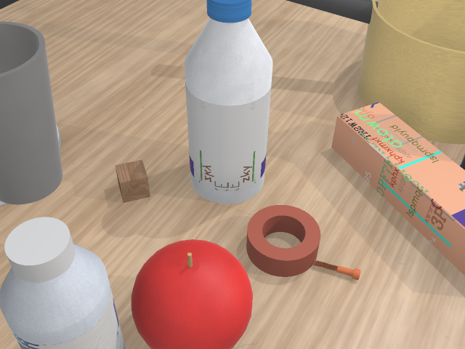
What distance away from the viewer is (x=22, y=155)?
1.017ft

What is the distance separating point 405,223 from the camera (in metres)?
0.422

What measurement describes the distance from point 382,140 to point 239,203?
0.428 ft

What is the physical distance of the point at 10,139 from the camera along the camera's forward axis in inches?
11.74

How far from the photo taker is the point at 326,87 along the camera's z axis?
0.565 m

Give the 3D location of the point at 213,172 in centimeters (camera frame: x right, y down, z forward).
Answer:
(-1.5, -0.1, 41.5)

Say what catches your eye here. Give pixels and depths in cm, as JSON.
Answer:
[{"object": "bolt", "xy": [339, 269], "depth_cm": 38.1}]

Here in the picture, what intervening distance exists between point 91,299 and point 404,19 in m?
0.472

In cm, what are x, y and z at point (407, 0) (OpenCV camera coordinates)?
(18.9, -18.7, 56.7)

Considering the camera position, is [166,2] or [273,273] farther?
[166,2]

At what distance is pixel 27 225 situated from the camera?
25.8 cm

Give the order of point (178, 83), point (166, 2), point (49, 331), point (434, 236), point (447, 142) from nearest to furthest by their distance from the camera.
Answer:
1. point (49, 331)
2. point (434, 236)
3. point (447, 142)
4. point (178, 83)
5. point (166, 2)

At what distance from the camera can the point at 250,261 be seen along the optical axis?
0.392m

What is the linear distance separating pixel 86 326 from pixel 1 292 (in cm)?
4.6

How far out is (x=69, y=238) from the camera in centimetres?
25.2

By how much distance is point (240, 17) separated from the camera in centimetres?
34.4

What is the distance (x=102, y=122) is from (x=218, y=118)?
0.592 feet
